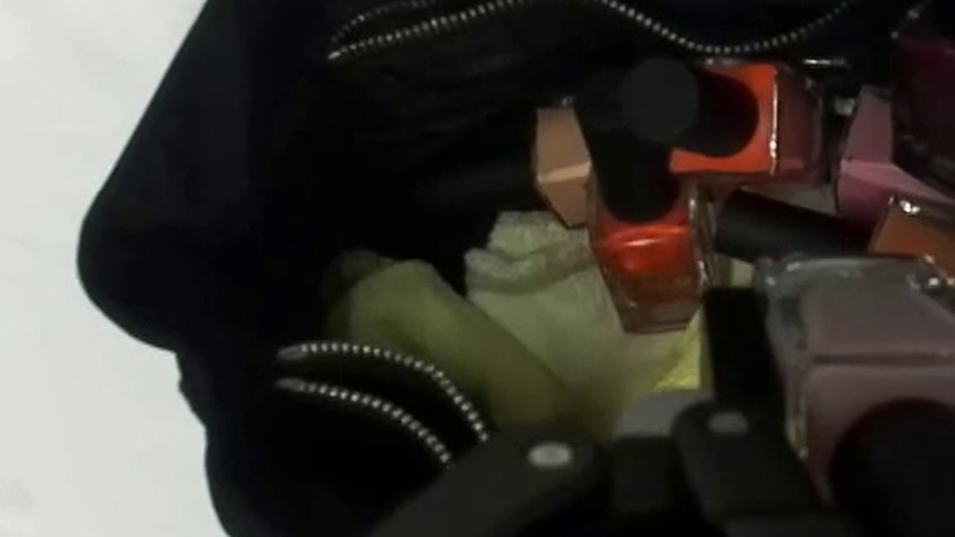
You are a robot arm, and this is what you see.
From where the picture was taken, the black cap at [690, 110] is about 0.25 metres away.
